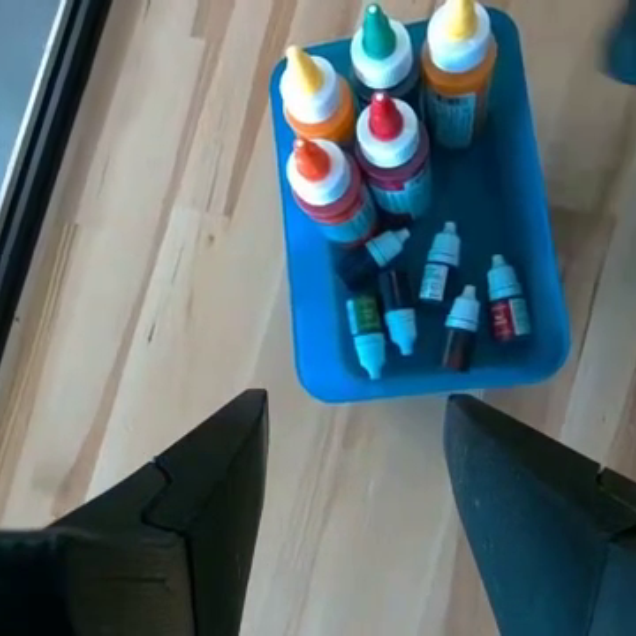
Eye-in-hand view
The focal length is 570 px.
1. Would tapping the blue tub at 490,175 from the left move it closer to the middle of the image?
no
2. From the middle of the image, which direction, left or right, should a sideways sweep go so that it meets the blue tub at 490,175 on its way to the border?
right
